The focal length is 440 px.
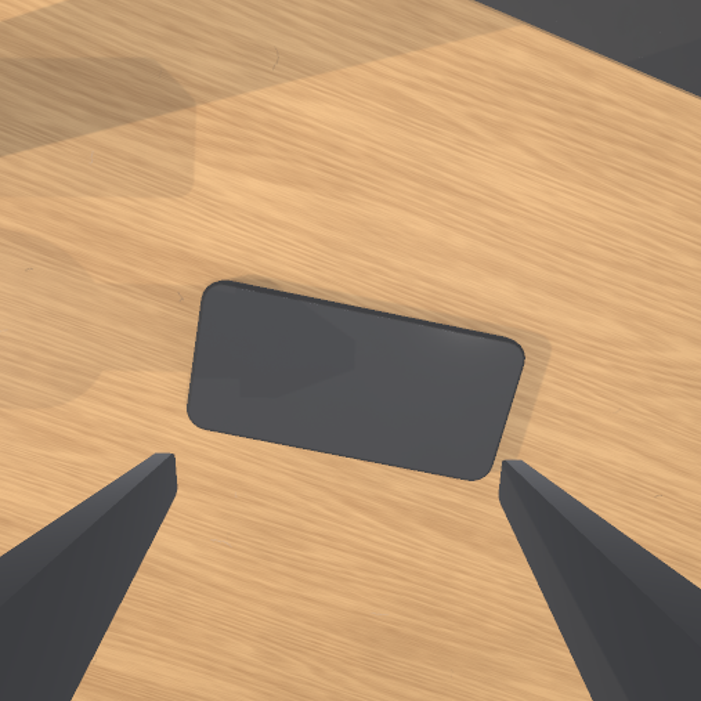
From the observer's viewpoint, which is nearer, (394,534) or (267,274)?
(267,274)

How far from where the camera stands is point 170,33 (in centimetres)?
18.4

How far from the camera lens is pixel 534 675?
265mm

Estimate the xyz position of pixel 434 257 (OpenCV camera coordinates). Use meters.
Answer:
(0.040, -0.044, 0.208)

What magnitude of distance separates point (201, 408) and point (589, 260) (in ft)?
0.653

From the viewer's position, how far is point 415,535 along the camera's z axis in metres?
0.242

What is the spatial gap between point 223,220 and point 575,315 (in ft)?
0.572

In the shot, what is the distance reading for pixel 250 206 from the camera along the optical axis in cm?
20.1

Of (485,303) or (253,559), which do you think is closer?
(485,303)

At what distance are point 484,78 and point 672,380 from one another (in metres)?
0.171

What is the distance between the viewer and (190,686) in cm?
26.5

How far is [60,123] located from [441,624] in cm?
32.3

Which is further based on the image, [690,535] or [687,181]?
[690,535]

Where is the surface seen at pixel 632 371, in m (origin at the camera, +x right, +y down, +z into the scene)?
(0.140, 0.010, 0.222)

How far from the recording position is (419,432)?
0.720 ft

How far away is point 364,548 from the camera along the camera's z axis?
0.244 meters

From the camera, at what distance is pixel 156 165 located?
0.643 ft

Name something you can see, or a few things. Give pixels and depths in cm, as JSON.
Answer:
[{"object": "phone", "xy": [351, 380], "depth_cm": 21.3}]
